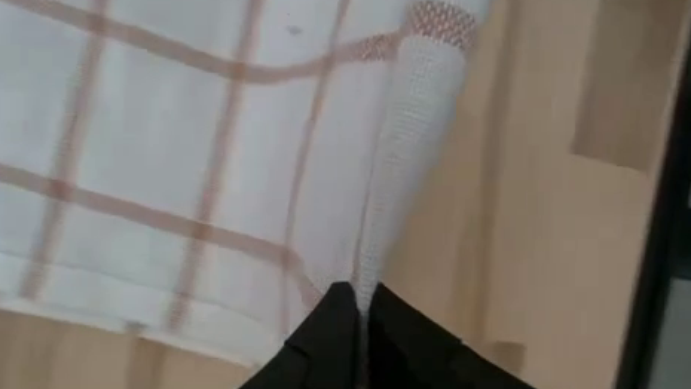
Question: Depth reading at the spot at (143, 230)?
Answer: ~19.0 centimeters

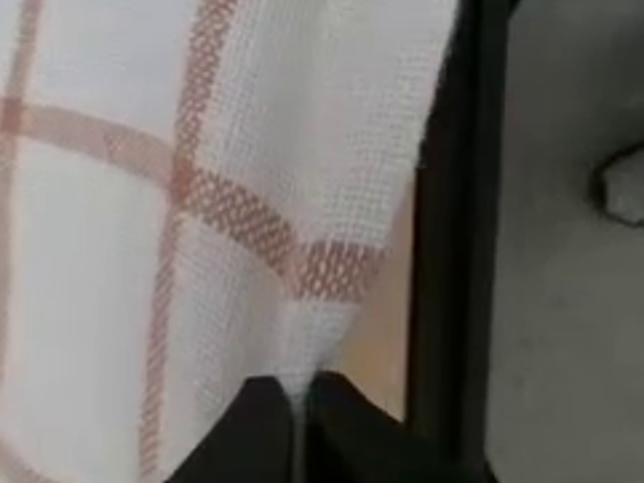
Question: Depth reading at the spot at (324, 436)?
Answer: ~8.8 centimeters

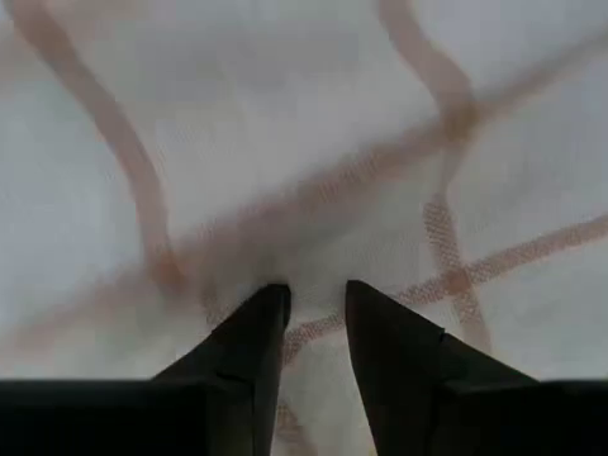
Question: Depth reading at the spot at (74, 57)?
Answer: ~8.4 centimeters

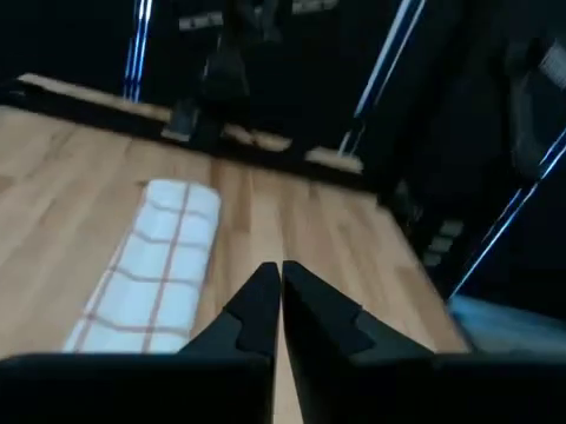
Question: Depth reading at the spot at (66, 148)?
Answer: ~58.6 centimeters

